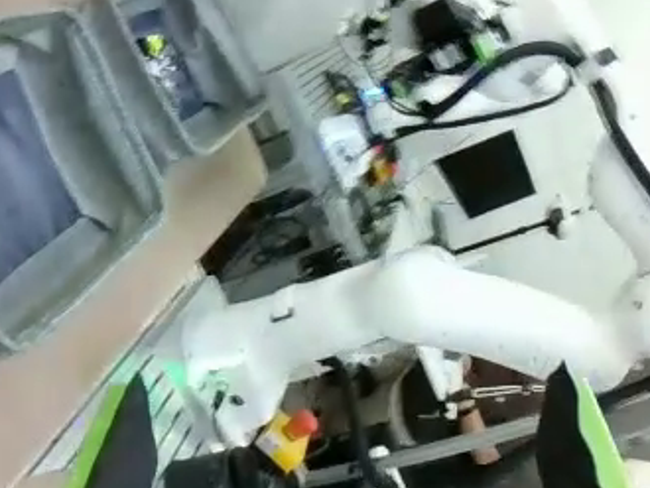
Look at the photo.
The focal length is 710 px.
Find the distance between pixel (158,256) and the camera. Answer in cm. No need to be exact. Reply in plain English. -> In this image, the depth of pixel (158,256) is roughly 78 centimeters.
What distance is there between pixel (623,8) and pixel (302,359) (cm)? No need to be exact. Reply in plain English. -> distance from pixel (623,8) to pixel (302,359) is roughly 291 centimeters
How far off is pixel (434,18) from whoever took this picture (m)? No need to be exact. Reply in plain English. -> The distance between the lens and pixel (434,18) is 0.78 meters.
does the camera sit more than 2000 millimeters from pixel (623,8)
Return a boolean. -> True
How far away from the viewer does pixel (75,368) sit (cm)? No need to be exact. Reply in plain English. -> The z-distance from the camera to pixel (75,368) is 59 centimeters.
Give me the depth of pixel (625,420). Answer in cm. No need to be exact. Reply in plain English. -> Pixel (625,420) has a depth from the camera of 335 centimeters.
